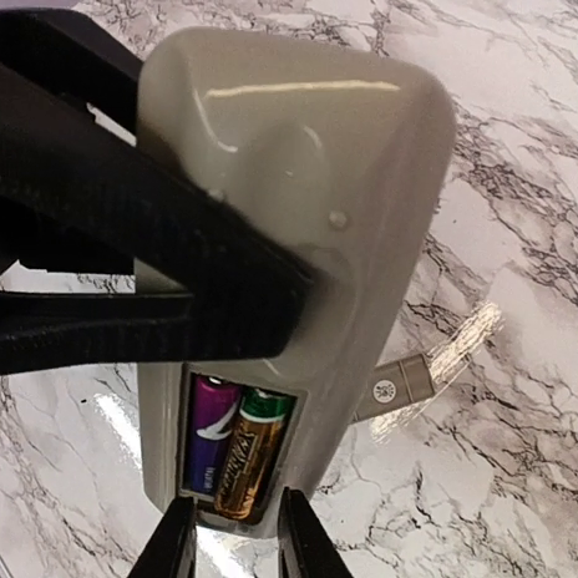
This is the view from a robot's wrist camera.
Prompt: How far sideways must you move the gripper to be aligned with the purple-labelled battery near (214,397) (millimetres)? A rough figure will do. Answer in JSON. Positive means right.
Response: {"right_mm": -5}

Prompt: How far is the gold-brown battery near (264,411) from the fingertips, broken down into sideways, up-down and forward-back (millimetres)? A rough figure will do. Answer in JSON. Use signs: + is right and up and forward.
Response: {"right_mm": 5, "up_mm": 29, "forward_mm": 4}

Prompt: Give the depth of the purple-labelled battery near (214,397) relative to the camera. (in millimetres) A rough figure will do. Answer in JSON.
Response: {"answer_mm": 85}

